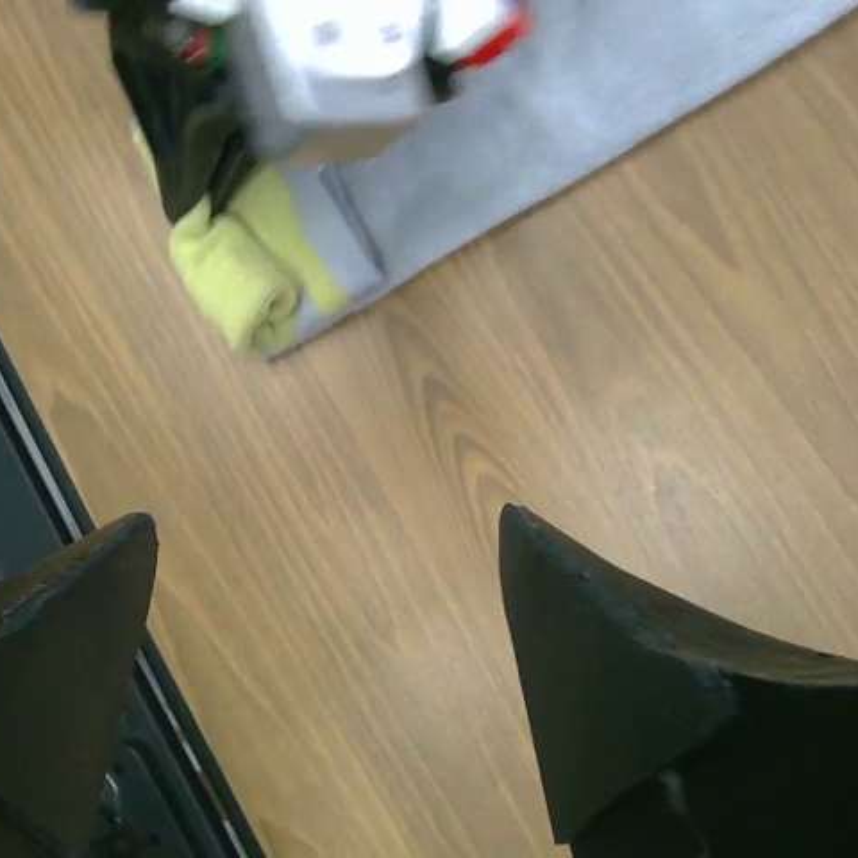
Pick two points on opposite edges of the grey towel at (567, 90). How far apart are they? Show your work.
True size ≈ 6.3 cm
Edge pixels: (534, 35), (609, 159)
Apparent size = √((609 − 534)² + (159 − 35)²) = 145 px
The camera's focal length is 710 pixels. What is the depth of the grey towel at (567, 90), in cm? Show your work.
Depth = focal length × true size ÷ apparent size = 710 × 6.3 ÷ 145 = 30.8 cm
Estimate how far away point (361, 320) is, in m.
0.328
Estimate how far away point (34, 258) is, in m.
0.364
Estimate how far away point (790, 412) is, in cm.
29.0
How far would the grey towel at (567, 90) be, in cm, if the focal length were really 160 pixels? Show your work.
Depth = focal length × true size ÷ apparent size = 160 × 6.3 ÷ 145 = 7.0 cm
